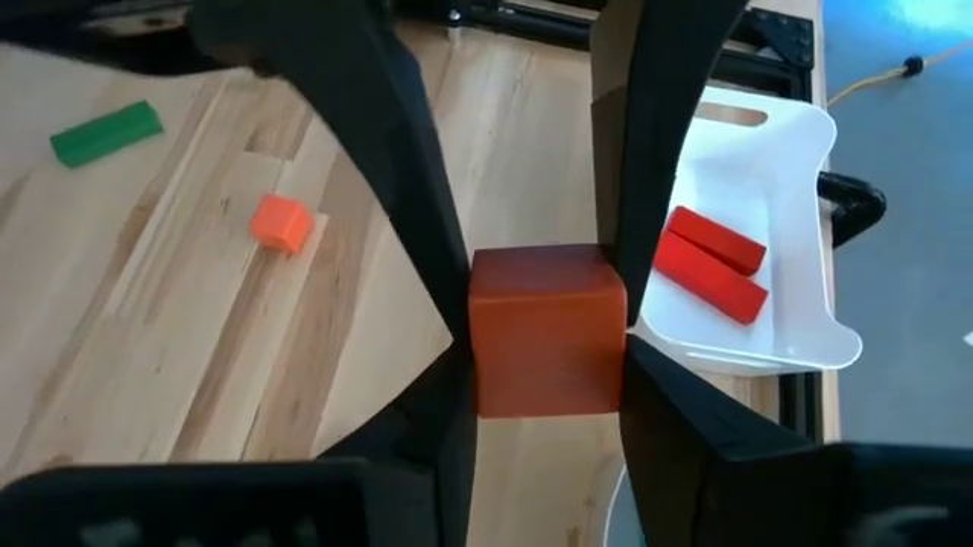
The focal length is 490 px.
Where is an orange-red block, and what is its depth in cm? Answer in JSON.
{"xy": [545, 289], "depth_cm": 9.4}
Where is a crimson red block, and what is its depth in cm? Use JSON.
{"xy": [704, 275], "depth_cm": 38.3}
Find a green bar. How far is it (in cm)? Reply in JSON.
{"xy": [99, 137], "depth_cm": 38.4}
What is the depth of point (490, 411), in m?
0.099
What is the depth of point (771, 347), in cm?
37.5
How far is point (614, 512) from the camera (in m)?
0.327
